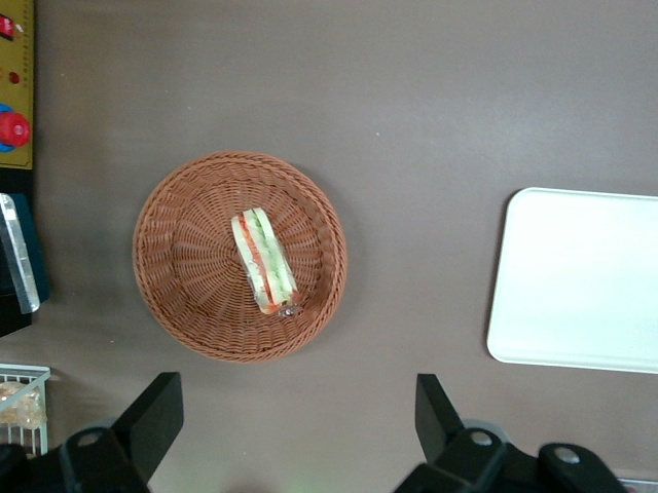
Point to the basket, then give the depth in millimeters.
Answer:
[176,257], 580 millimeters

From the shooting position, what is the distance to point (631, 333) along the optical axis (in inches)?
23.62

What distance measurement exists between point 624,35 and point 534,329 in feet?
1.376

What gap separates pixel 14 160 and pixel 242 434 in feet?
1.685

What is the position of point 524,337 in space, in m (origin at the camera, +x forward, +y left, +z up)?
(0.604, -0.293, -0.130)

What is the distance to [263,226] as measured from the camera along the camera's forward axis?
0.526m

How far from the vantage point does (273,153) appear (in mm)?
564

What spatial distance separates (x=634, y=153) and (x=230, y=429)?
2.403ft

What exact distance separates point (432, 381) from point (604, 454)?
2.311 ft

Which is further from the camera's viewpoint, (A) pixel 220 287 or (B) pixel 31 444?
(B) pixel 31 444

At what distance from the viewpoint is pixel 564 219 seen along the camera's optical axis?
571 millimetres

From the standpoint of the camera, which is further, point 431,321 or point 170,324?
point 431,321

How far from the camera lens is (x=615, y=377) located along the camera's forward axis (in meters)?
0.615

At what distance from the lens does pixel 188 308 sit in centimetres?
58.6

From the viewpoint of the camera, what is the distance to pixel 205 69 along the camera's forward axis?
0.546 m

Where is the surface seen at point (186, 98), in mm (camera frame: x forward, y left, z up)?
(553, 202, 214)

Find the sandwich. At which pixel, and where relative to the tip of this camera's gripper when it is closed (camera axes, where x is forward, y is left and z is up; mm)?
(263, 261), offset (334, 73, 40)

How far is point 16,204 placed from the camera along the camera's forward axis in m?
0.524
